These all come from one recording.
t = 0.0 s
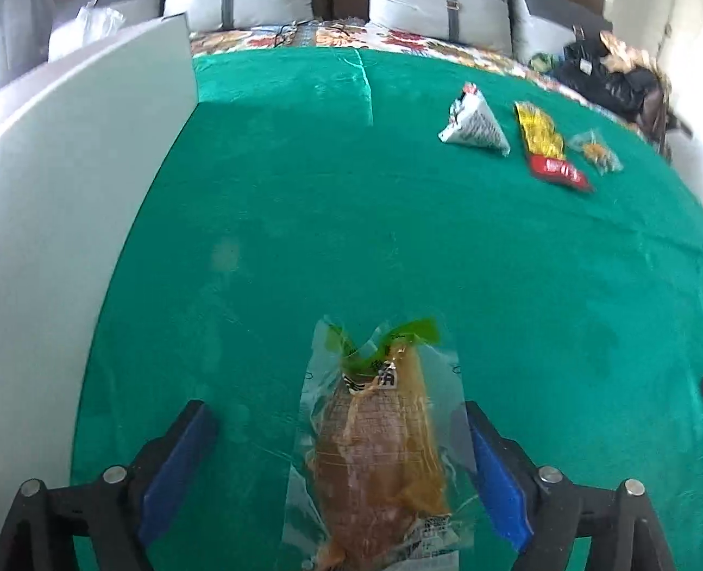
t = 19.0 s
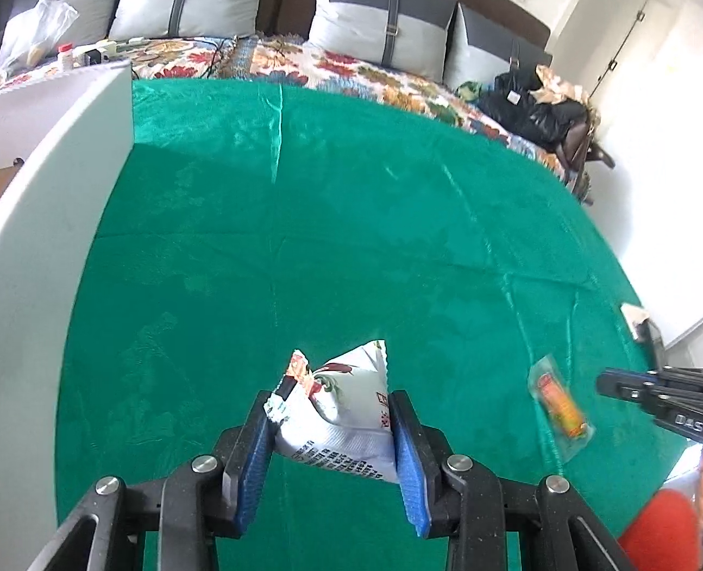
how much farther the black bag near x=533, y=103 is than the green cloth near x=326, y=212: 77.3 centimetres
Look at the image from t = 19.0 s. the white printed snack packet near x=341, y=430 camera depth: 8.7 centimetres
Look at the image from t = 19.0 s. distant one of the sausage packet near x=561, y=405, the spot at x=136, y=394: The sausage packet near x=561, y=405
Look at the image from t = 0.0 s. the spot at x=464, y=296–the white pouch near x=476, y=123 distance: 15.2 centimetres
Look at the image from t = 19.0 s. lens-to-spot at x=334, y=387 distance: 9.4 centimetres
